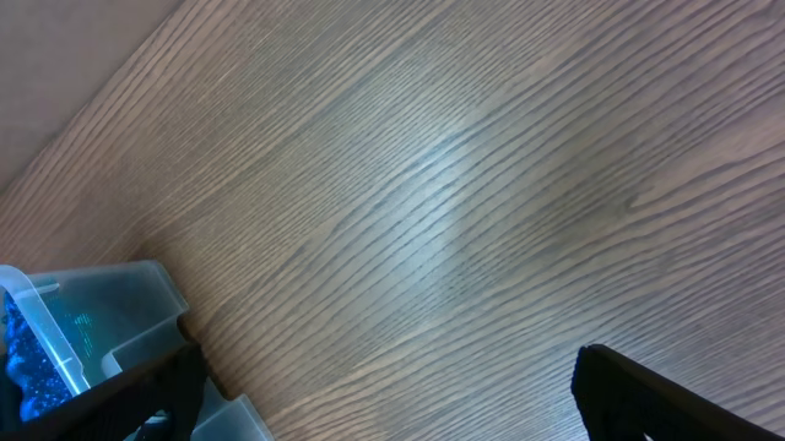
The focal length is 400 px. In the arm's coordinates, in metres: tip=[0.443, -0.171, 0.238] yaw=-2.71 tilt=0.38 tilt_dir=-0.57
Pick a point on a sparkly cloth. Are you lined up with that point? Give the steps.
Sparkly cloth: pixel (31, 371)
Where the gripper would land: (453, 229)
Gap right in the image ≈ -0.311 m
Gap up in the image ≈ -0.107 m
Image right, in the arm's axes = (cos(yaw), sin(yaw)) = (cos(-2.71), sin(-2.71)) = (-0.908, -0.418)
Image up, in the arm's axes = (-sin(yaw), cos(yaw)) = (0.418, -0.908)
Move = gap right × image right + gap up × image up = -0.311 × (-0.908, -0.418) + (-0.107) × (0.418, -0.908) = (0.238, 0.227) m
Target = tip + move = (0.443, -0.171) + (0.238, 0.227) = (0.681, 0.056) m
Length of the move = √(0.238² + 0.227²) = 0.329 m
Lined up (within 0.02 m)? 0.329 ≥ 0.02, so no
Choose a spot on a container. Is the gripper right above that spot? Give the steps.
Container: pixel (102, 311)
Where the gripper would land: (453, 229)
Gap right in the image ≈ -0.285 m
Gap up in the image ≈ -0.070 m
Image right, in the arm's axes = (cos(yaw), sin(yaw)) = (cos(-2.71), sin(-2.71)) = (-0.908, -0.418)
Image up, in the arm's axes = (-sin(yaw), cos(yaw)) = (0.418, -0.908)
Move = gap right × image right + gap up × image up = -0.285 × (-0.908, -0.418) + (-0.070) × (0.418, -0.908) = (0.230, 0.183) m
Target = tip + move = (0.443, -0.171) + (0.230, 0.183) = (0.673, 0.012) m
Length of the move = √(0.230² + 0.183²) = 0.294 m
Lined up (within 0.02 m)? 0.294 ≥ 0.02, so no
